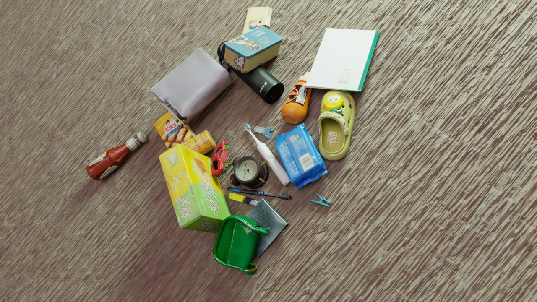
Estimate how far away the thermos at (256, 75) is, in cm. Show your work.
Opposite edges: (219, 45), (280, 97)
Real span parallel to the image plane ~ 23.2 cm
Apparent span = sqrt((280 - 219)**2 + (97 - 45)**2) = 80 px
Focal length ~ 380 px
Distance from the camera = focal length * real span / apparent span = 380 * 23.2 / 80 = 110.2 cm
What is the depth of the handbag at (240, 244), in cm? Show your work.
Opposite edges: (247, 217), (231, 267)
Real span parallel to the image plane ~ 13.1 cm
Apparent span = sqrt((247 - 231)**2 + (267 - 217)**2) = 52 px
Distance from the camera = focal length * real span / apparent span = 380 * 13.1 / 52 = 95.7 cm
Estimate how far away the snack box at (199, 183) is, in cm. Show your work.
Opposite edges: (180, 144), (209, 232)
Real span parallel to the image plane ~ 24.1 cm
Apparent span = sqrt((209 - 180)**2 + (232 - 144)**2) = 93 px
Distance from the camera = focal length * real span / apparent span = 380 * 24.1 / 93 = 98.5 cm
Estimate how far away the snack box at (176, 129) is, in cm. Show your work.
Opposite edges: (166, 112), (186, 141)
Real span parallel to the image plane ~ 10.6 cm
Apparent span = sqrt((186 - 166)**2 + (141 - 112)**2) = 35 px
Distance from the camera = focal length * real span / apparent span = 380 * 10.6 / 35 = 115.1 cm
